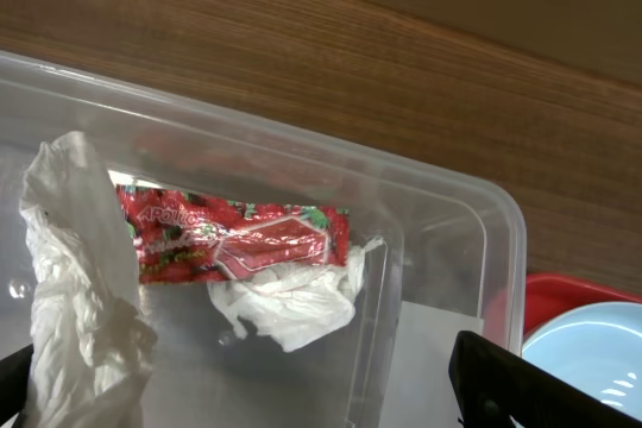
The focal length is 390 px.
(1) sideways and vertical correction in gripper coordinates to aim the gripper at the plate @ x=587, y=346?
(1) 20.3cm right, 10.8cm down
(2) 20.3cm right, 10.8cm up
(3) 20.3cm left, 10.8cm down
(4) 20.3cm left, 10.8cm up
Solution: (1) 20.3cm right, 10.8cm down
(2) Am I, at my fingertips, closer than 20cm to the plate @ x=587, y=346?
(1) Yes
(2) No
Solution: (2) No
